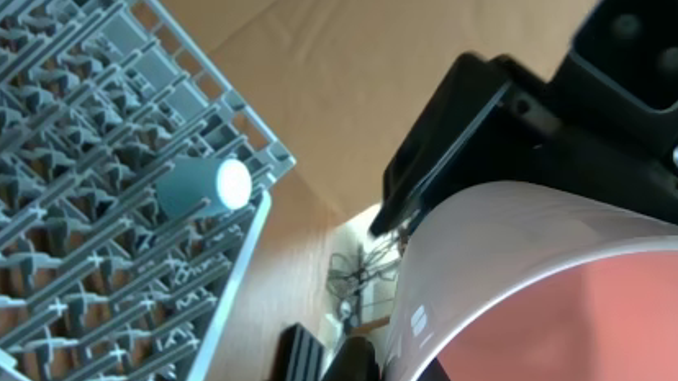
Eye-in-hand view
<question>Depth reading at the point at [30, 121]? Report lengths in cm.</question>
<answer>48.7 centimetres</answer>
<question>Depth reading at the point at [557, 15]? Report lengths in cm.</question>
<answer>82.5 centimetres</answer>
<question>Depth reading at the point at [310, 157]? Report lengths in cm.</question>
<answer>100.8 centimetres</answer>
